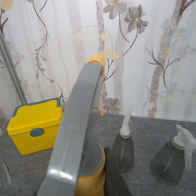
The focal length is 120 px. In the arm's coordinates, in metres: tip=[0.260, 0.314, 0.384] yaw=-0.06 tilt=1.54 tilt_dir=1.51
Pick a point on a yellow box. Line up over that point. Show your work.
Yellow box: at (36, 127)
Where the gripper would land: (82, 157)
Offset right in the image ≈ -0.208 m
Offset up in the image ≈ 0.283 m
Image right, in the arm's axes = (cos(yaw), sin(yaw)) = (cos(-0.06), sin(-0.06)) = (0.998, -0.060)
Image up, in the arm's axes = (-sin(yaw), cos(yaw)) = (0.060, 0.998)
Move = offset right × image right + offset up × image up = -0.208 × (0.998, -0.060) + 0.283 × (0.060, 0.998) = (-0.191, 0.295) m
Target = tip + move = (0.260, 0.314) + (-0.191, 0.295) = (0.069, 0.609) m
Distance to move = √((-0.191)² + 0.295²) = 0.351 m
Already lined up (within 0.02 m)? 0.351 ≥ 0.02, so no
